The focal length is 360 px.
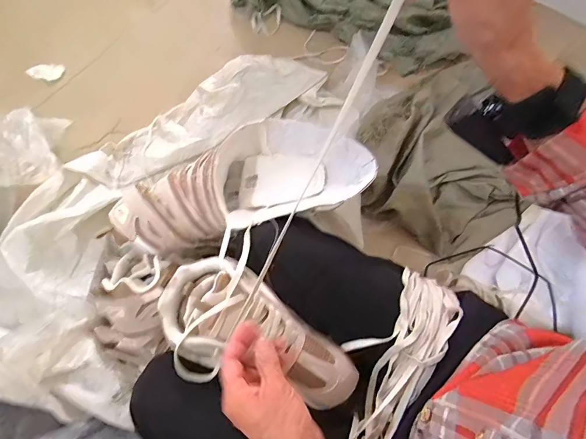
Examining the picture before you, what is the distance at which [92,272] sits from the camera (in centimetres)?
76.8

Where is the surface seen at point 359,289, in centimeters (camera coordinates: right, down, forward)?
(8.1, 8.5, 43.7)

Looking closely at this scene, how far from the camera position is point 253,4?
1.051 meters

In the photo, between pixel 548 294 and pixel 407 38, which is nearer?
pixel 548 294

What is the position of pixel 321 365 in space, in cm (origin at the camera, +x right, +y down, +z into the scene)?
(3.2, 16.7, 40.9)

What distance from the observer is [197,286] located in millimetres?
439

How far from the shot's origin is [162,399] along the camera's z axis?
1.415 feet

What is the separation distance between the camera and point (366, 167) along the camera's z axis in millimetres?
509

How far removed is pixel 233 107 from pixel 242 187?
40.7cm

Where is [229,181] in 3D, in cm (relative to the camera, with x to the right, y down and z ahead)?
(-10.8, -6.6, 61.4)

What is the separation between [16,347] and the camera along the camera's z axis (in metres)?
0.638

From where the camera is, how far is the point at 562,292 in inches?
29.52

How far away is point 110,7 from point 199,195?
3.432 ft

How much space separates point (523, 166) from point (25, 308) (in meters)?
0.910

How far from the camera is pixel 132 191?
536 mm

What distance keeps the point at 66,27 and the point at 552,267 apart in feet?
4.975

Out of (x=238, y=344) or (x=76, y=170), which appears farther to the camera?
(x=76, y=170)

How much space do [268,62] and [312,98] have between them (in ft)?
0.514

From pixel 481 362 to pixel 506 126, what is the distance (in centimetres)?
22.1

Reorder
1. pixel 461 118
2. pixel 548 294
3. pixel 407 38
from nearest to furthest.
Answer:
pixel 461 118, pixel 548 294, pixel 407 38

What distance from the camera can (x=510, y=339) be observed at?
14.32 inches

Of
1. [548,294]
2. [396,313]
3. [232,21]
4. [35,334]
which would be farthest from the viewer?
[232,21]

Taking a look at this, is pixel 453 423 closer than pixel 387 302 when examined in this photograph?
Yes
